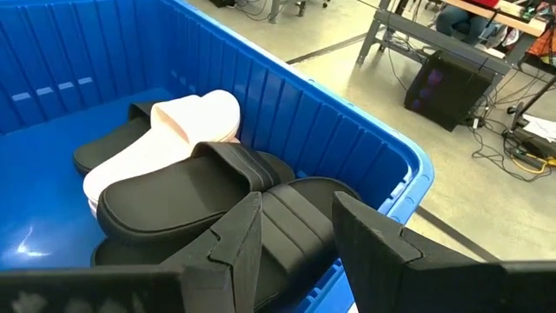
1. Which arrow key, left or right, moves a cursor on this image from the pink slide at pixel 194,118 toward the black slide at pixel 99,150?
Left.
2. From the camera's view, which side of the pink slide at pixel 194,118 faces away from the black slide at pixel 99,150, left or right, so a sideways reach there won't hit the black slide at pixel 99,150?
Right.
